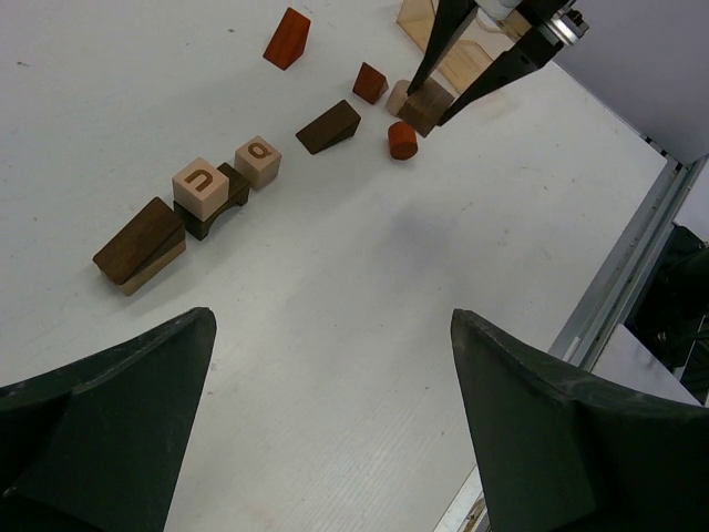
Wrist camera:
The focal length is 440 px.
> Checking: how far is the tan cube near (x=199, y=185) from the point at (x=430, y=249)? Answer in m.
~0.226 meters.
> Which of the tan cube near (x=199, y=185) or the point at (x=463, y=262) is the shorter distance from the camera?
The tan cube near (x=199, y=185).
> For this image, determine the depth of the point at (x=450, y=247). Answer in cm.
~44.1 centimeters.
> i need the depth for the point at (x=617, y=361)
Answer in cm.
~43.7 centimeters.
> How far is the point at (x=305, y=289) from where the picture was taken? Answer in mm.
~376 millimeters.
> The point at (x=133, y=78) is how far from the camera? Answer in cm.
~41.9 centimeters.
